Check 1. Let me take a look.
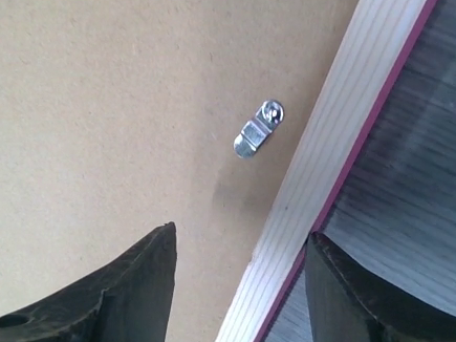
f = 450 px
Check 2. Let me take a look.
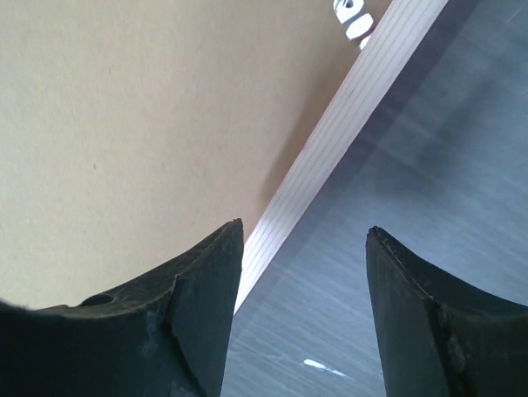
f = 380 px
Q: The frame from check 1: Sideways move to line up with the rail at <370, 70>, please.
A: About 3.9 cm to the right, I think.
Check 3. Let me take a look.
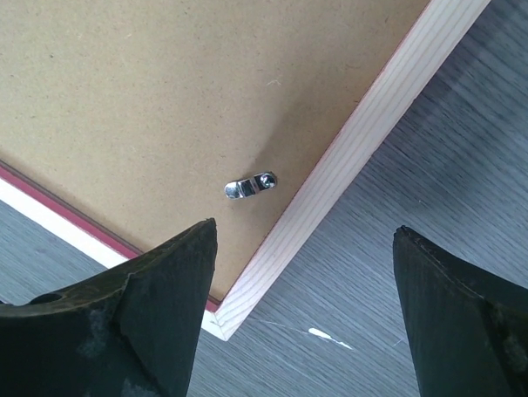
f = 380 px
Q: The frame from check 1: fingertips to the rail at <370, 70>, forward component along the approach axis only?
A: About 2.6 cm along the axis.
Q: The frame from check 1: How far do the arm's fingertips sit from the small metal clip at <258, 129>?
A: approx 3.8 cm
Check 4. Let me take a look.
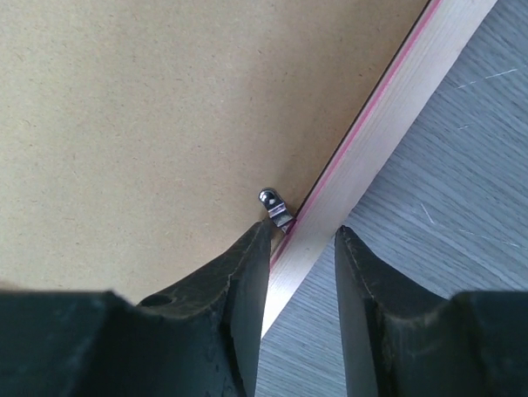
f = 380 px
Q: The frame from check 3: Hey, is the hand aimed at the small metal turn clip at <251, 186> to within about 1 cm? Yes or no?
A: no
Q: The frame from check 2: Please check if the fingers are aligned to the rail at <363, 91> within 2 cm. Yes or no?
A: no
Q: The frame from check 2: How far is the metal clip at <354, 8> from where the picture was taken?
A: I'd estimate 13.2 cm.
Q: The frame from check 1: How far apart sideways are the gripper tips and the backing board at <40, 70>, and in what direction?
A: Maybe 8.8 cm to the left.
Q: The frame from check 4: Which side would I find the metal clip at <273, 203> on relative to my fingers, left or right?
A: Should be left.
